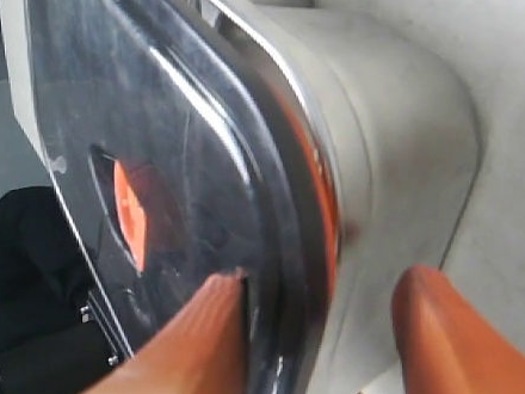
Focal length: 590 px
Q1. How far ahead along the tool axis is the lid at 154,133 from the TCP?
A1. Around 36 mm to go.

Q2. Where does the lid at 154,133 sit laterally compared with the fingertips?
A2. It comes to 42 mm to the left.

